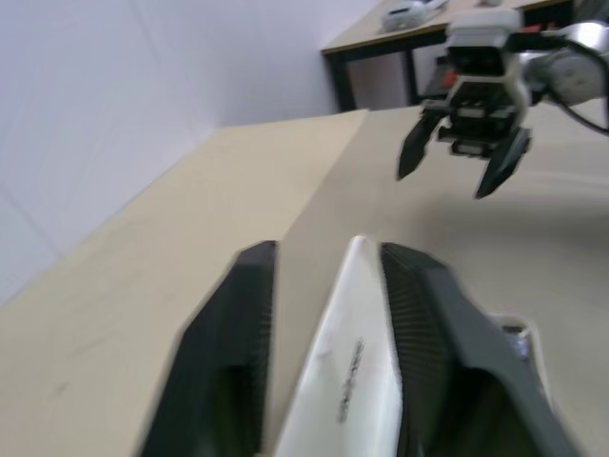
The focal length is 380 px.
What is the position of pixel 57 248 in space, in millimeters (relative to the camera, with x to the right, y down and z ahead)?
(-426, 33, 643)

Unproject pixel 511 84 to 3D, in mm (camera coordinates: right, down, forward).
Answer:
(166, -117, 297)

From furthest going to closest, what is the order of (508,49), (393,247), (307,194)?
(307,194) → (508,49) → (393,247)

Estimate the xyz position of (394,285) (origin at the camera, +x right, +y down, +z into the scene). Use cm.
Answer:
(2.0, 1.2, 8.4)

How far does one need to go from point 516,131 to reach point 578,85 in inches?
2.42

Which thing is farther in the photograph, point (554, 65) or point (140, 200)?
point (140, 200)

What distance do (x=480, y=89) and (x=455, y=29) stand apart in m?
0.05

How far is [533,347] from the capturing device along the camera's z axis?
0.27 m

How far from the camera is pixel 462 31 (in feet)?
0.94

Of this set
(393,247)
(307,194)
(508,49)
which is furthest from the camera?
(307,194)

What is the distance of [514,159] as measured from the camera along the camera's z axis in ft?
1.02

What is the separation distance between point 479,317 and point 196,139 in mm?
931

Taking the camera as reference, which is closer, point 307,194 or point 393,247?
point 393,247

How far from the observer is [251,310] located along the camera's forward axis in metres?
0.07

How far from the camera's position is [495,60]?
10.96 inches

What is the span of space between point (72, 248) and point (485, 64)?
0.69 metres

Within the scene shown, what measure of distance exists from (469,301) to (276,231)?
0.45 metres

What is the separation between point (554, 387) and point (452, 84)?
263 mm

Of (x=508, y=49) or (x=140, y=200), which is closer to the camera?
(x=508, y=49)

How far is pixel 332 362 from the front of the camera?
22.0 centimetres

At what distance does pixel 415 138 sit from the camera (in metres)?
0.35

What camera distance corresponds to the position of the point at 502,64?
279 mm

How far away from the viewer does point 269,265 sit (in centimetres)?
7.8
